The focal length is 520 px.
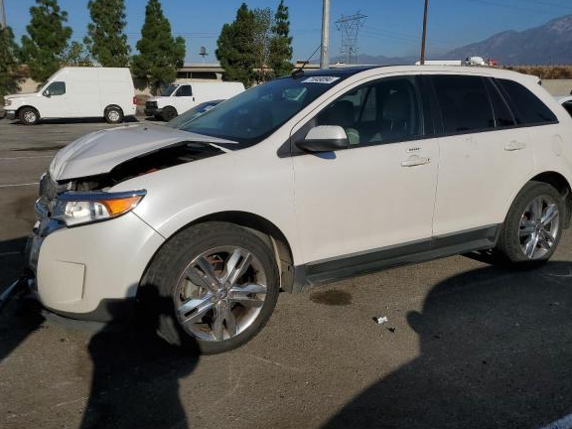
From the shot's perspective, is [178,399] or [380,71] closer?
[178,399]

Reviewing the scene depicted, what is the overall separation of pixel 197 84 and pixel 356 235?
23954 millimetres

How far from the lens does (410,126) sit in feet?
13.2

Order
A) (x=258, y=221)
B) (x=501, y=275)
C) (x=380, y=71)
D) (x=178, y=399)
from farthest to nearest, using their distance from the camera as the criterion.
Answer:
(x=501, y=275) → (x=380, y=71) → (x=258, y=221) → (x=178, y=399)

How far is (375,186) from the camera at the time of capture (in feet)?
12.3

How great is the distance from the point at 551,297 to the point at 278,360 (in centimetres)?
247

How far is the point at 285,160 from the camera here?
3.44 meters

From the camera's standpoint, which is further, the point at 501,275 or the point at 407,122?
the point at 501,275

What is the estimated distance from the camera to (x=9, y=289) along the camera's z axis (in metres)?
3.26

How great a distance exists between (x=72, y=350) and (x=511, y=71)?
4355 mm

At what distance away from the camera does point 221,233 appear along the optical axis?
3.20 m

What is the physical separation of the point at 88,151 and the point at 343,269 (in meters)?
1.93

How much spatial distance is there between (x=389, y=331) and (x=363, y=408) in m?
0.98

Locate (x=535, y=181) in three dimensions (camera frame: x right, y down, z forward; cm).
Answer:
(228, -30, 478)

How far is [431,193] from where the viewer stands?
13.2 ft

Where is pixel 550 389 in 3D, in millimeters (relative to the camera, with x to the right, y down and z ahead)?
(1511, 1001, 2992)

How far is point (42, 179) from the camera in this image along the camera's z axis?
3.89m

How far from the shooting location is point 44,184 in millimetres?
3731

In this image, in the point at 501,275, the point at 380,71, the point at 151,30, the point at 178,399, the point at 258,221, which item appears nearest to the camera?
the point at 178,399

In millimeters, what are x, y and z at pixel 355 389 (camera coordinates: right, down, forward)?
(394, 1000, 2995)

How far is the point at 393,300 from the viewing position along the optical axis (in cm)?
425

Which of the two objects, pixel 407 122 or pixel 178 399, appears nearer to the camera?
pixel 178 399

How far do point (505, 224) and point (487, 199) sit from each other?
16.7 inches
